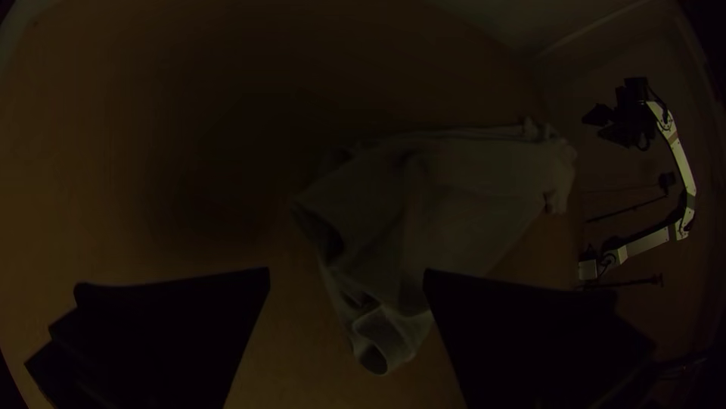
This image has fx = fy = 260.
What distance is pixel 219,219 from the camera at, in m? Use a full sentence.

Pixel 219,219 is at a depth of 0.142 m.

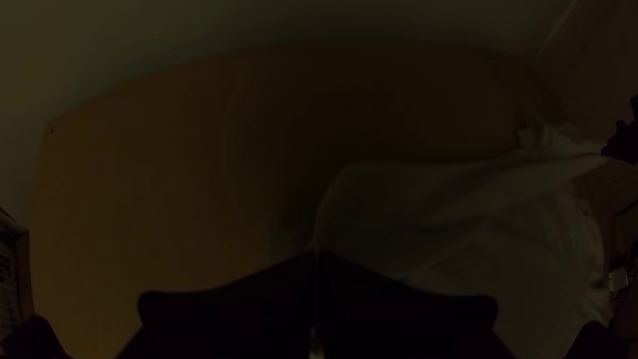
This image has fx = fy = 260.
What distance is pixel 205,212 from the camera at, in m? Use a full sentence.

Pixel 205,212 is at a depth of 0.219 m.

